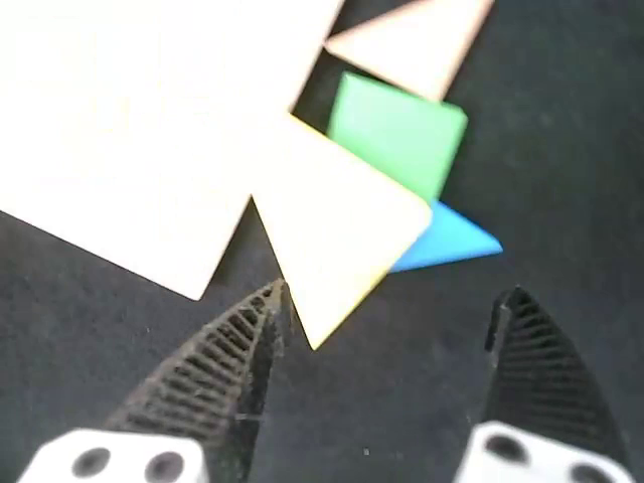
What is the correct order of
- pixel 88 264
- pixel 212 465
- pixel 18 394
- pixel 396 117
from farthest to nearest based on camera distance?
pixel 18 394, pixel 88 264, pixel 396 117, pixel 212 465

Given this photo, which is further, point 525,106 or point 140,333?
point 140,333

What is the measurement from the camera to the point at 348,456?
205 mm

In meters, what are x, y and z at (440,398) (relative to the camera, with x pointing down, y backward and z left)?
(0.066, -0.191, -0.046)

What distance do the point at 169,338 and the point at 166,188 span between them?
0.063 metres

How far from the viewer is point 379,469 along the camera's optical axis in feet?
0.685

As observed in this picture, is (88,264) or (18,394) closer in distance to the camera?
(88,264)

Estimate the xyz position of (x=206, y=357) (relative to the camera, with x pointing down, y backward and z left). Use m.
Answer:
(0.025, -0.098, 0.027)

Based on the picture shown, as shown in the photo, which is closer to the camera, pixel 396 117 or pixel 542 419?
pixel 542 419

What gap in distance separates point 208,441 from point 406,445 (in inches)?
5.74

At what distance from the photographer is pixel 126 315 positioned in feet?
0.568

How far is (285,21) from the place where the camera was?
12.9cm

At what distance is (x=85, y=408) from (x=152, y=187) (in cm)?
10.8

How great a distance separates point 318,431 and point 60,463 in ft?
0.466

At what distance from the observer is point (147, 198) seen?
15.0 centimetres

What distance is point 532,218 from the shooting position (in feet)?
0.516

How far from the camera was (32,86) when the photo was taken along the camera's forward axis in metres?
0.138

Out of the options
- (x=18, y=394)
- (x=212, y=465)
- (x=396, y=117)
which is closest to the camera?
(x=212, y=465)

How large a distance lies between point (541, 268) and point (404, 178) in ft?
0.217

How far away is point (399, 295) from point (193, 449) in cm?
10.8

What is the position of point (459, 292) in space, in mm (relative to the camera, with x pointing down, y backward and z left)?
(19, -170, -48)

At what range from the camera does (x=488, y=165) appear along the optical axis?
0.490ft

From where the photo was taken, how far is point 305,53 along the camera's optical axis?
0.132 meters
